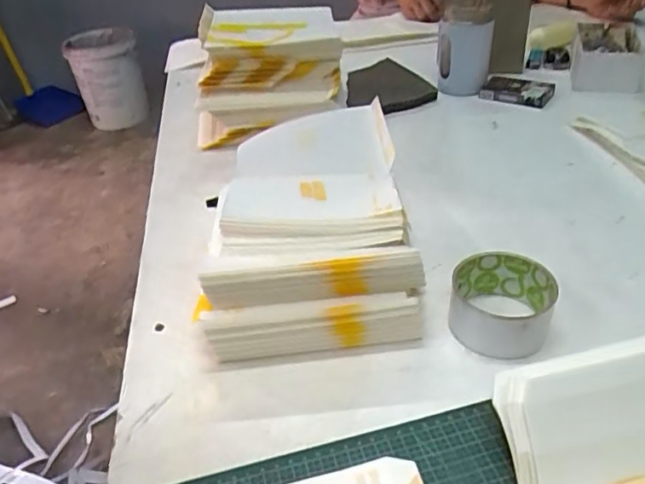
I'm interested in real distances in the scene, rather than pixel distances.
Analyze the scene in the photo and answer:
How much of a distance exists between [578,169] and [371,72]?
0.44 meters

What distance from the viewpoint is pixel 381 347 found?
0.47 meters

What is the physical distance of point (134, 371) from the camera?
0.47 metres

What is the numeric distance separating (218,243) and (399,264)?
0.17 meters

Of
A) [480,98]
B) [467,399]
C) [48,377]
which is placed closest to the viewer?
[467,399]

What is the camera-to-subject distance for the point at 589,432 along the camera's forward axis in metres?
0.35

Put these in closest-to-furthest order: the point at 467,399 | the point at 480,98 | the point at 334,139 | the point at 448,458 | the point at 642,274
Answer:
the point at 448,458 → the point at 467,399 → the point at 642,274 → the point at 334,139 → the point at 480,98

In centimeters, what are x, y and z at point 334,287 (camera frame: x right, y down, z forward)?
(1.0, 3.7, 45.4)

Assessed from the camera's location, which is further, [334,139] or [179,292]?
[334,139]

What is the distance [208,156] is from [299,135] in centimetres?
22.2

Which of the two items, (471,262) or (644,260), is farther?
(644,260)

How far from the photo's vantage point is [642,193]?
25.10 inches

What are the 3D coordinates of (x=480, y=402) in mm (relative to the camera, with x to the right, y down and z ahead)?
(117, 119, 418)

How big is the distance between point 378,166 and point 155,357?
0.31 m

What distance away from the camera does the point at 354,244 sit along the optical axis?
0.49 meters

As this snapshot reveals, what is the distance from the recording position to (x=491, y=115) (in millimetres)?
842

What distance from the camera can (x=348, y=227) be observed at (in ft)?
1.59

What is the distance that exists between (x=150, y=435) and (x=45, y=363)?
127.8 cm

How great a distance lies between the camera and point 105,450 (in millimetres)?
1173

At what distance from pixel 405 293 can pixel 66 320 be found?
4.868 ft

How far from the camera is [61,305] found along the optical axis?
176.1 centimetres

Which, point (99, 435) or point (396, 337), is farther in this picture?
point (99, 435)

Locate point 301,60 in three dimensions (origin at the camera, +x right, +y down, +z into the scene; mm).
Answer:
(-29, -249, 772)
